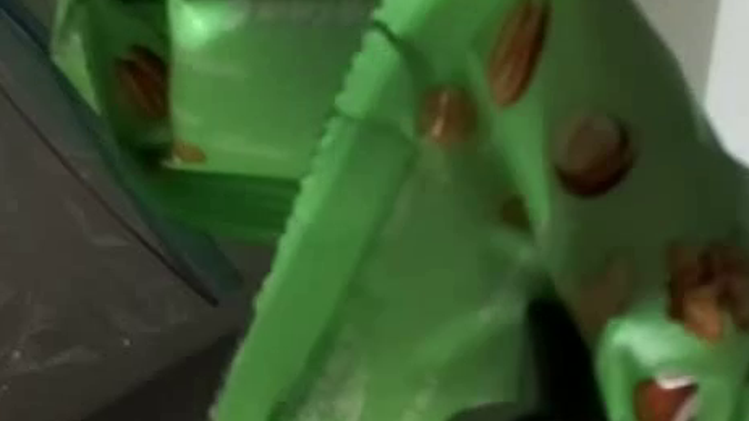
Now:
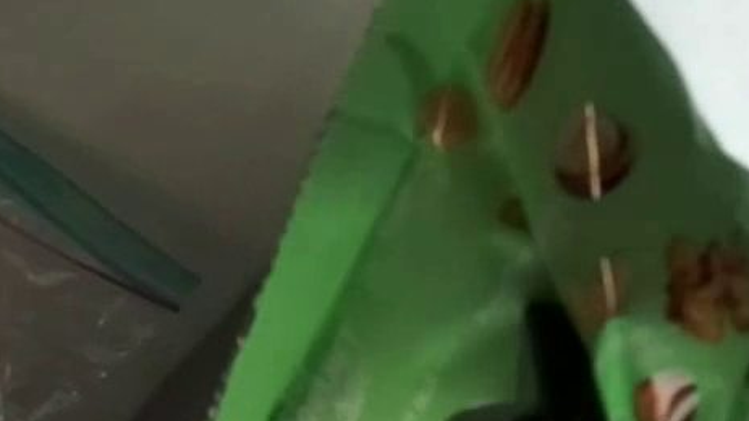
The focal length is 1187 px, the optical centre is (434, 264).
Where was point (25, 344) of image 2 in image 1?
[61, 291]
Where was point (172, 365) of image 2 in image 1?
[193, 349]
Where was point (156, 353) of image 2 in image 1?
[181, 335]
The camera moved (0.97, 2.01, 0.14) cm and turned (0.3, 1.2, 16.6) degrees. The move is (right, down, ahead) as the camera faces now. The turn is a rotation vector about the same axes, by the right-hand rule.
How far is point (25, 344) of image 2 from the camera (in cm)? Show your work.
Match in image 1: (61, 291)
Lens distortion: small
Corrected for the turn = (61, 291) rotated by (-0.3, -1.2, -16.6) degrees = (58, 407)
Shift in y = 407 - 344 = 63 px
Pixels from centre = 407 - 264 = 143 px
Depth = (focal length * move down - pixels from centre * move ahead) / shift = (1187 * 2.01 - 143 * 0.14) / 63 = (2385.87 - 20.02) / 63 = 2365.85 / 63 = 37.6 cm
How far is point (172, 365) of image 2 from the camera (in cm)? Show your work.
Match in image 1: (193, 349)
Lens distortion: small
Corrected for the turn = (193, 349) rotated by (-0.3, -1.2, -16.6) degrees = (203, 425)
Shift in y = 425 - 365 = 60 px
Pixels from centre = 425 - 264 = 161 px
Depth = (focal length * move down - pixels from centre * move ahead) / shift = (1187 * 2.01 - 161 * 0.14) / 60 = (2385.87 - 22.54) / 60 = 2363.33 / 60 = 39.4 cm
